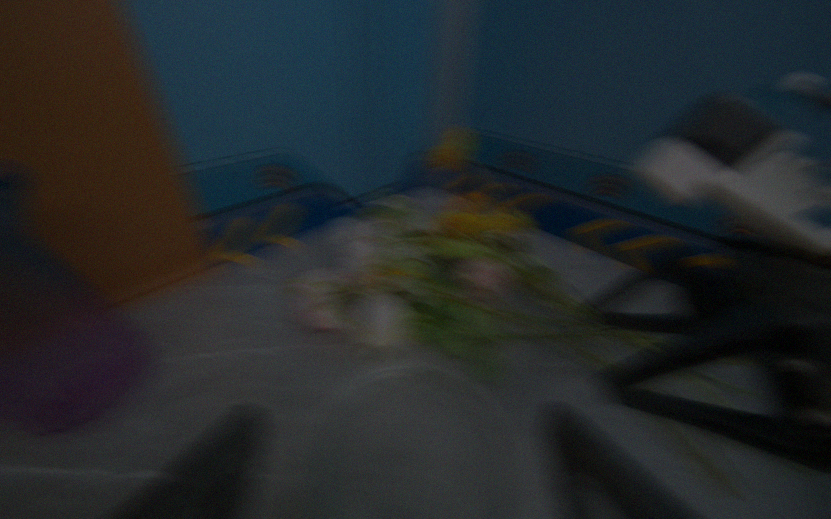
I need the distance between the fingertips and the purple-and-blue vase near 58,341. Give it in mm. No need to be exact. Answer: 344 mm
